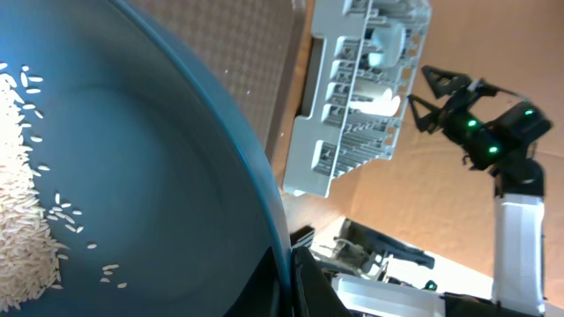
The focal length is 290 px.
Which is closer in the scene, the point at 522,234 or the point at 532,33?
the point at 522,234

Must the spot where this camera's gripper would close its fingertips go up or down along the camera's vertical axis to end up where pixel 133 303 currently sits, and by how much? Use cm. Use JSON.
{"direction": "down", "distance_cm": 3.6}

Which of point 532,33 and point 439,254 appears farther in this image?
point 439,254

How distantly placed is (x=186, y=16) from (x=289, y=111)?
0.27 m

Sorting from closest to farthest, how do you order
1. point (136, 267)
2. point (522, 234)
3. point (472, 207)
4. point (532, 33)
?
point (136, 267) → point (522, 234) → point (532, 33) → point (472, 207)

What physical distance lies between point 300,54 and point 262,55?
0.360ft

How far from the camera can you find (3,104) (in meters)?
0.12

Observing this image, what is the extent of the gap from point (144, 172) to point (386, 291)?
1.726 feet

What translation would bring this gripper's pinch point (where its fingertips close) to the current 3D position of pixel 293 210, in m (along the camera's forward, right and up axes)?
(0.593, 0.025, -0.088)

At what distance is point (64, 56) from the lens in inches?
4.02

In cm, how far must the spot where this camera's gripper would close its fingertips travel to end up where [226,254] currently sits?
3.3

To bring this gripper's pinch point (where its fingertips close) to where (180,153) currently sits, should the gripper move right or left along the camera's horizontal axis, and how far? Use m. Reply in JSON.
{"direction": "left", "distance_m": 0.040}

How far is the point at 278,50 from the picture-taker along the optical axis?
0.47 meters

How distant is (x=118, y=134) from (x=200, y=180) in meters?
0.04

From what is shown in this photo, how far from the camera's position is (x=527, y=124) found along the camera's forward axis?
489 mm

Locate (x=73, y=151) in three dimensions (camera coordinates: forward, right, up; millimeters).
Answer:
(124, -92, 3)

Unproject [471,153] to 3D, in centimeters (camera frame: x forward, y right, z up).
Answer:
(52.8, 34.8, 1.0)

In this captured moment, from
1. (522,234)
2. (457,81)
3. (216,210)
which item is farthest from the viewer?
(457,81)

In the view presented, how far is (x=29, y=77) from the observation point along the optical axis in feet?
0.36

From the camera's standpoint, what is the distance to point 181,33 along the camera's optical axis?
31.6 centimetres

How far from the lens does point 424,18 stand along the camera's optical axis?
80.9 centimetres

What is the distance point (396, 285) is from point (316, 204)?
323 millimetres

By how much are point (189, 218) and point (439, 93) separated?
0.53 m

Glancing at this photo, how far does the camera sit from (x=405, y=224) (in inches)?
40.69

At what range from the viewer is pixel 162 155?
117mm

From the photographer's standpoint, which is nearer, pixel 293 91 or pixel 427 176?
pixel 293 91

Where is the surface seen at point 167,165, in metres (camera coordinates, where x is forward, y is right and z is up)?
(0.118, -0.048, -0.002)
